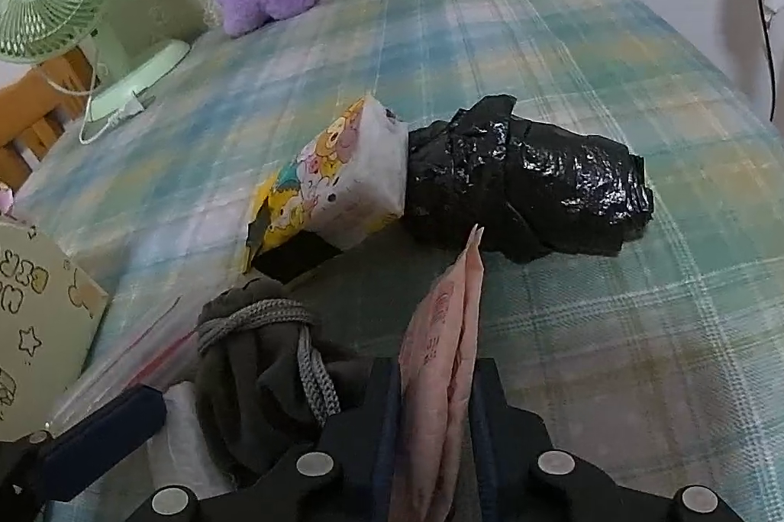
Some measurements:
width (the black bag at 543,189):
0.05 m
d(the black bag at 543,189, the cartoon-printed pack at 343,189):
0.06 m
object length the cartoon-printed pack at 343,189:
0.08 m
distance camera to the pink packet at 437,355:
0.11 m
